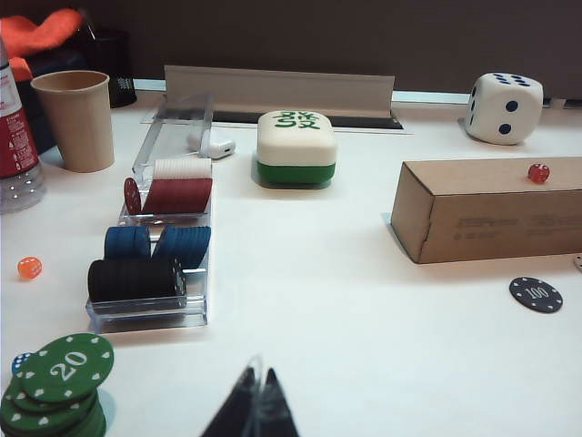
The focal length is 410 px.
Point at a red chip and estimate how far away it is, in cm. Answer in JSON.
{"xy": [130, 187], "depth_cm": 36.9}
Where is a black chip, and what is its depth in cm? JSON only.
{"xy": [536, 295], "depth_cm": 32.8}
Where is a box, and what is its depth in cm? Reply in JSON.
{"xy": [464, 209], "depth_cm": 33.2}
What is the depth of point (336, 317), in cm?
29.9
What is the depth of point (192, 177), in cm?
39.2
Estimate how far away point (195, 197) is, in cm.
37.2
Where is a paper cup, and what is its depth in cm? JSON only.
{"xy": [74, 97], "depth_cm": 40.9}
